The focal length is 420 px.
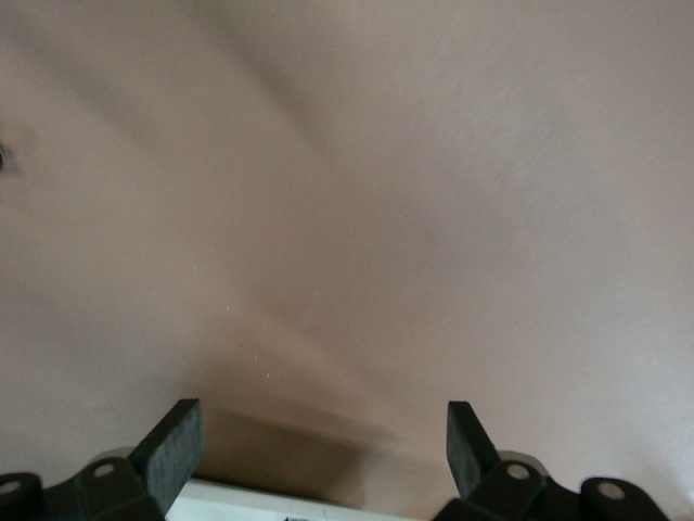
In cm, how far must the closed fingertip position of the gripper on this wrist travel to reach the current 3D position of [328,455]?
33.5

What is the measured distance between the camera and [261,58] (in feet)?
0.702

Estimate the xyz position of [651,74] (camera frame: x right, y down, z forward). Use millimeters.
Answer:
(159, -101, 221)

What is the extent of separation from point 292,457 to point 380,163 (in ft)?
1.178

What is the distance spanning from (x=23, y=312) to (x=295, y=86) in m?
0.279

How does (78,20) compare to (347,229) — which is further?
(347,229)

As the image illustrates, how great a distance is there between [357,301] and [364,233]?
2.42 inches

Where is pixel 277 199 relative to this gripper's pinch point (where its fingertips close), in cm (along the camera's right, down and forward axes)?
(-3.6, -10.4, 10.0)

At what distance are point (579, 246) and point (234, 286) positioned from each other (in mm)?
246

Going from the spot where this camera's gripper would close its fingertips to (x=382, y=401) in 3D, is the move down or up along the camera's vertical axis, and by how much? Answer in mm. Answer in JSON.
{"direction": "down", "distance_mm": 67}

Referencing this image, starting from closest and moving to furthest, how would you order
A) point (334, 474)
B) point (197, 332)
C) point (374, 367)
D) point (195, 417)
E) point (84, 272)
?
point (195, 417)
point (84, 272)
point (197, 332)
point (374, 367)
point (334, 474)

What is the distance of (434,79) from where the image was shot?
0.727 feet

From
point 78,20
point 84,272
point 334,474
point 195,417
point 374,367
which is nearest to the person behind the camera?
point 195,417

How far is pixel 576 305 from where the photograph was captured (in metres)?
0.325

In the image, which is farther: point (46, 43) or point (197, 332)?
point (197, 332)

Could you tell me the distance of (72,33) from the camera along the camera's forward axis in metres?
0.206

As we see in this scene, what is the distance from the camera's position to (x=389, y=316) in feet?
1.082

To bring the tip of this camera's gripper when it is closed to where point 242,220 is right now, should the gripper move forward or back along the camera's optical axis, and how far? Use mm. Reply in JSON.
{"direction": "forward", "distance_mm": 110}

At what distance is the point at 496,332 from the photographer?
0.343 m

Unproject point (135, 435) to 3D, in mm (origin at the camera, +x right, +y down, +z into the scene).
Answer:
(-225, 178, 435)

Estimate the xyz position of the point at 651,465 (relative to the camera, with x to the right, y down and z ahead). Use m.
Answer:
(0.350, 0.232, 0.485)

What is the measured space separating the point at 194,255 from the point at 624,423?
17.71 inches

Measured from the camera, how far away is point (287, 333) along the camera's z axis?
34.1 centimetres

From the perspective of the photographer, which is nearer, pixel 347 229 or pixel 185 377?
pixel 347 229

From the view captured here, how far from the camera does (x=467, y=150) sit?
24.6 cm

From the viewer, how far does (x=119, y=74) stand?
21.8cm

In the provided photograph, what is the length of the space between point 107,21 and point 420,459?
18.65 inches
